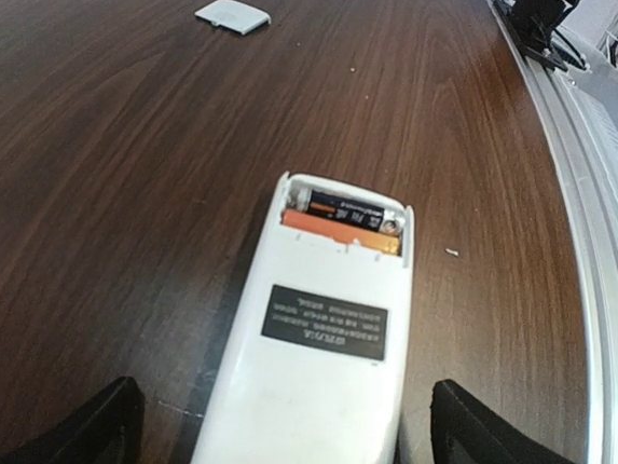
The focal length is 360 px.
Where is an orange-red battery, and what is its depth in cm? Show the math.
Location: (343, 232)
Edge pixels: (282, 217), (399, 247)
Size in pixels = √((399 - 282)² + (247 - 217)²) = 121 px
True size ≈ 4.3 cm
Distance = focal length · true size / size in pixels = 360 · 4.3 / 121 = 12.8 cm
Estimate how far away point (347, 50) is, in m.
0.235
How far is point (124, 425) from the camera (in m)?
0.085
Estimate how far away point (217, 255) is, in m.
0.131
